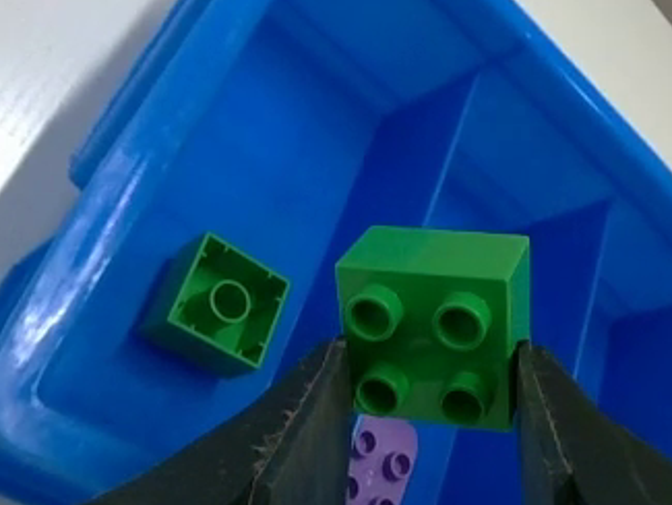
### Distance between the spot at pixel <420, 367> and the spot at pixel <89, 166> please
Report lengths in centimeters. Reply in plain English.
Measured point to point, the spot at pixel <420, 367> and the spot at pixel <89, 166> are 9.0 cm apart.

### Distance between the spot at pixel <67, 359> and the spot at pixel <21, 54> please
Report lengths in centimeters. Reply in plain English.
Measured point to point, the spot at pixel <67, 359> and the spot at pixel <21, 54> are 9.2 cm apart.

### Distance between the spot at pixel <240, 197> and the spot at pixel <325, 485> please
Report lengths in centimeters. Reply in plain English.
Measured point to point, the spot at pixel <240, 197> and the spot at pixel <325, 485> are 17.6 cm apart.

